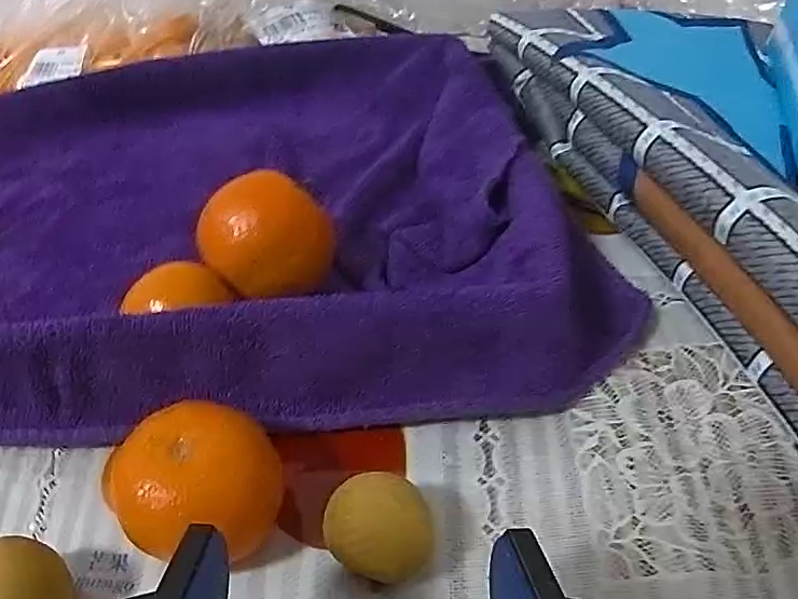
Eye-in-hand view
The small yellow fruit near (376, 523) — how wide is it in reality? 2.4 cm
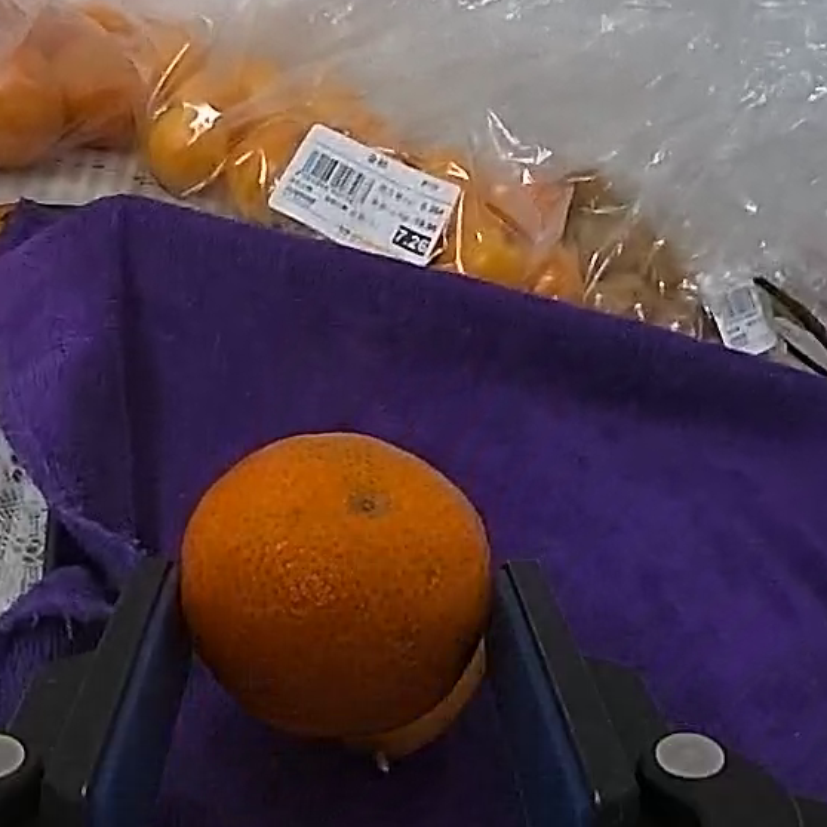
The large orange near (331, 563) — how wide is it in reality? 3.9 cm
